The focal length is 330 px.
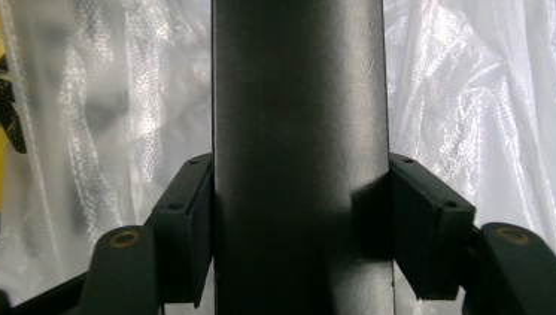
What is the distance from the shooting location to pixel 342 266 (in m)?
0.082

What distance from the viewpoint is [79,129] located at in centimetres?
11.0

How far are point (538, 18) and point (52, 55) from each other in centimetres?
17.5

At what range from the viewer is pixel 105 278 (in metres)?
0.054

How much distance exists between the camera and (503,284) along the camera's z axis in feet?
0.182

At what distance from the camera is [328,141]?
0.086m

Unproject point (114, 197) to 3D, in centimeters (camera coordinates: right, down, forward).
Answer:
(-6.1, 1.5, 11.9)

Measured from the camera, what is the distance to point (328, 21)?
8.9 cm

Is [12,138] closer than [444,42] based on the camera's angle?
Yes

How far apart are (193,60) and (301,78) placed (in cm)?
6.2

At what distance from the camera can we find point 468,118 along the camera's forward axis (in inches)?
5.15

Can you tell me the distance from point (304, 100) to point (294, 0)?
0.028 meters

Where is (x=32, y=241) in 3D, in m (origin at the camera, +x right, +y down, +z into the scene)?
(-0.083, 0.028, 0.107)

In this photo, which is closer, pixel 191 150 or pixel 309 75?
pixel 309 75

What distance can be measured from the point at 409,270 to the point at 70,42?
0.123 meters

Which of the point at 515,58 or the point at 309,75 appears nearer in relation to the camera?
the point at 309,75

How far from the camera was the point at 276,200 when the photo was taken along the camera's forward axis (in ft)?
0.274
